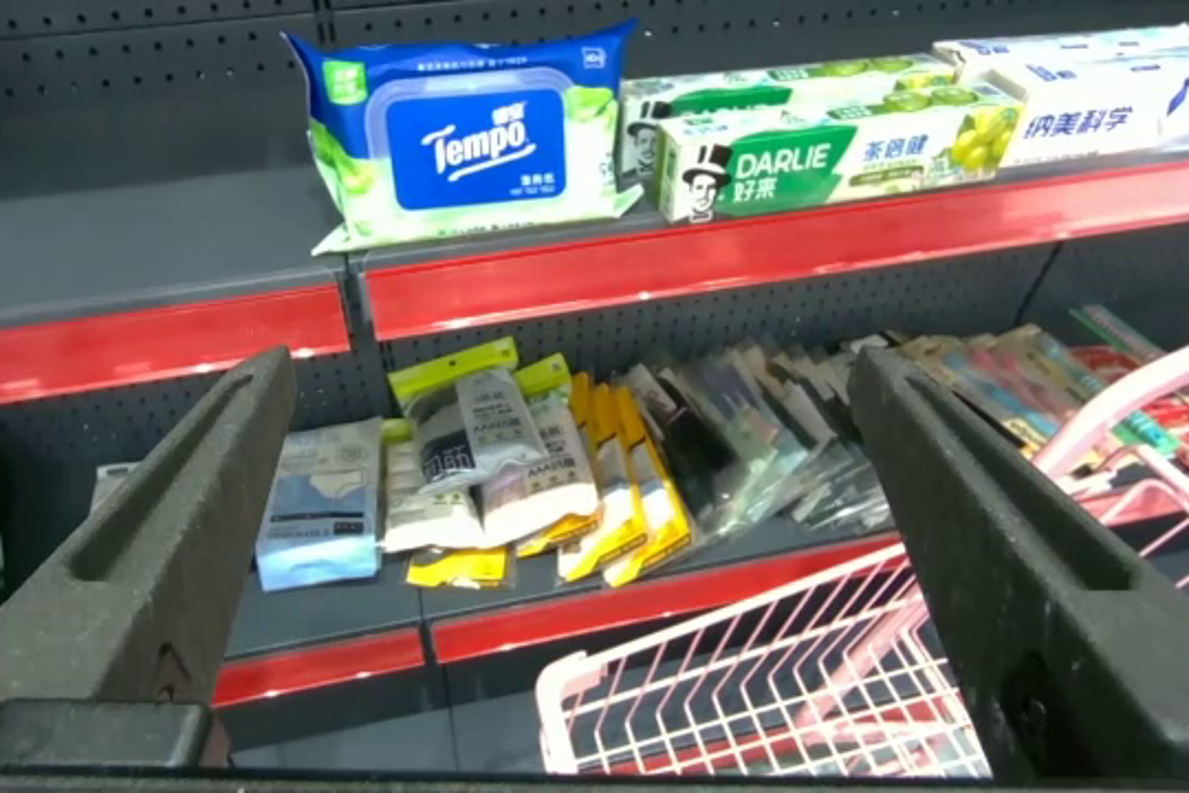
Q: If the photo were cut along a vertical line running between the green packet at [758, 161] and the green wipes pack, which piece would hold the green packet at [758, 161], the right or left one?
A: right
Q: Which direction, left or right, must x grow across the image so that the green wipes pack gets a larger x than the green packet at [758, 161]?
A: left
